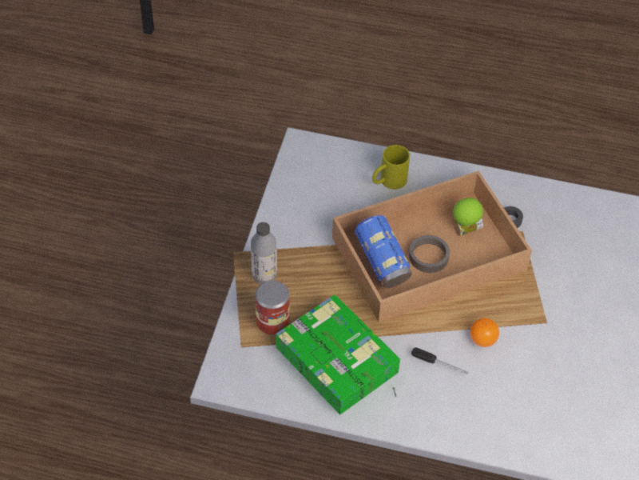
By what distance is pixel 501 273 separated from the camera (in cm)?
282.9

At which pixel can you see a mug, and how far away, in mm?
(393, 167), 2950 mm

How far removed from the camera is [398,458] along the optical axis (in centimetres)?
343.6

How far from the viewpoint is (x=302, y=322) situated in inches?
106.22

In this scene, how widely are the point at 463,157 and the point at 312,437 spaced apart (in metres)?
1.170

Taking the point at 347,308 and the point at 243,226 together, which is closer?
the point at 347,308

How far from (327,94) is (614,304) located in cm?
174.3

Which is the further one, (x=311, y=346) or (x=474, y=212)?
(x=474, y=212)

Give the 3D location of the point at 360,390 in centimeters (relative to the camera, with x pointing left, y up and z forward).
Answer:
(-8.7, -31.6, 260.9)

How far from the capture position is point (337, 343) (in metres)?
2.665

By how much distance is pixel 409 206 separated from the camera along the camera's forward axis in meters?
2.934

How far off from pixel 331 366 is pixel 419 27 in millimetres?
2180

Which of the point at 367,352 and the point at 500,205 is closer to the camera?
the point at 367,352

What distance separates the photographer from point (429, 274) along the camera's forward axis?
2.851 m

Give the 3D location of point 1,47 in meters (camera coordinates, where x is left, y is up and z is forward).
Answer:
(1.131, 0.684, 4.407)

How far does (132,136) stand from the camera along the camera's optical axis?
4158 millimetres

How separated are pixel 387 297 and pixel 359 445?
0.788 metres

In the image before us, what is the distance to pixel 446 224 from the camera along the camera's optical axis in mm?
2944

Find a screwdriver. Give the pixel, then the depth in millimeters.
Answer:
[431,358], 2693 millimeters
